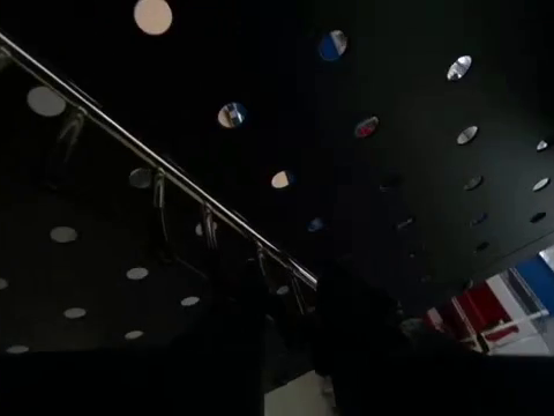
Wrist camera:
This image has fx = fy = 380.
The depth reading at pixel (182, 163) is 95 millimetres.
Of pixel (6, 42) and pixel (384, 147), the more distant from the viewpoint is pixel (384, 147).
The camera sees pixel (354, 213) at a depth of 135 millimetres.
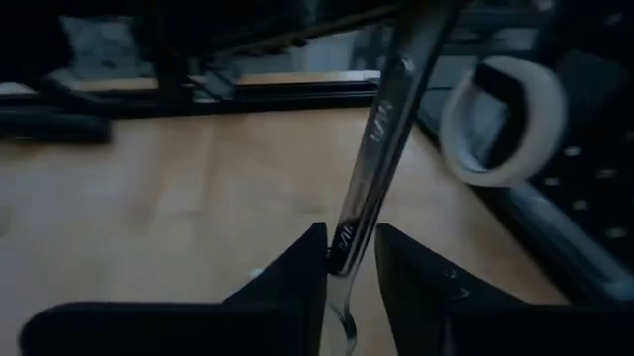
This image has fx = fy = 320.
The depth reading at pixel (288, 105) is 527 millimetres.
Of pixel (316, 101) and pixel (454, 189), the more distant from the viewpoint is pixel (316, 101).
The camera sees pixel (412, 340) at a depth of 74 millimetres.
